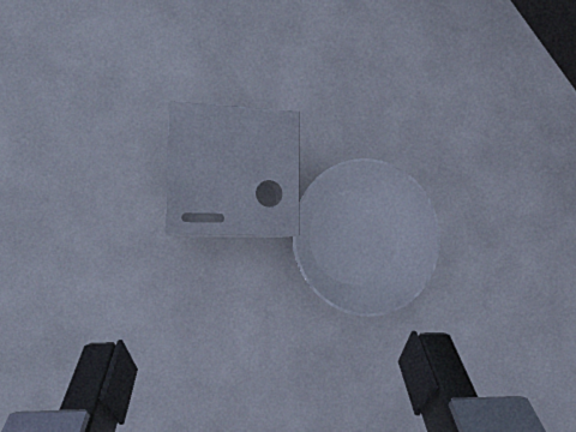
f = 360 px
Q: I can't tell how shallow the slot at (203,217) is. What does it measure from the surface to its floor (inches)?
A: 0.3 inches
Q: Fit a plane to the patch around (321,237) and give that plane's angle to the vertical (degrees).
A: 90 deg
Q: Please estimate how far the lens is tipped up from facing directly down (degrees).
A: 15 deg
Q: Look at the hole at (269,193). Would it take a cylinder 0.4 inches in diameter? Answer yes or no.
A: yes
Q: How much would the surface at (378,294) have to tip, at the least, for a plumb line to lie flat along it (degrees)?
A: 42 deg
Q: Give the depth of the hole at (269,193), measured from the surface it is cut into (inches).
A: 0.8 inches
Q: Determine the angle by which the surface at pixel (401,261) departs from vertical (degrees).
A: 49 deg
